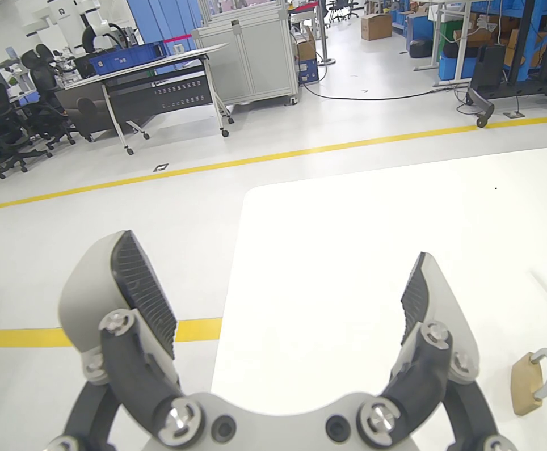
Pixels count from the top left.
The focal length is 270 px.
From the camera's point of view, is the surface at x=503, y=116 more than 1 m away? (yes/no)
yes
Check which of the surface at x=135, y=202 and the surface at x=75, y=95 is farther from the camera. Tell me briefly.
The surface at x=75, y=95, I'd say.
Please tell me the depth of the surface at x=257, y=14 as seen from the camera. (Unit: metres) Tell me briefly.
It's 2.35 m away.
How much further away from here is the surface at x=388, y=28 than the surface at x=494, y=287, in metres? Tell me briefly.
4.60 m more distance.
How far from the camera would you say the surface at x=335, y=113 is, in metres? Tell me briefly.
The camera is 2.49 m from the surface at x=335, y=113.
